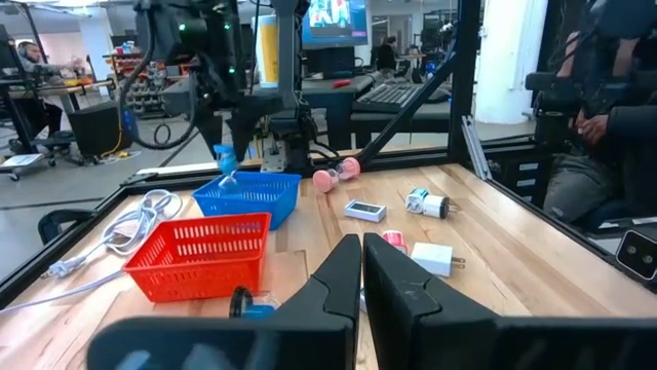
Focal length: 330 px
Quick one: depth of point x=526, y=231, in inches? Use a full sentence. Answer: The camera's distance to point x=526, y=231 comes out to 18.7 in.
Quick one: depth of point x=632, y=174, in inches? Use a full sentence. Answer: The camera's distance to point x=632, y=174 comes out to 43.9 in.
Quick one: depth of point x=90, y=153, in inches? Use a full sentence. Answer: The camera's distance to point x=90, y=153 comes out to 146.4 in.
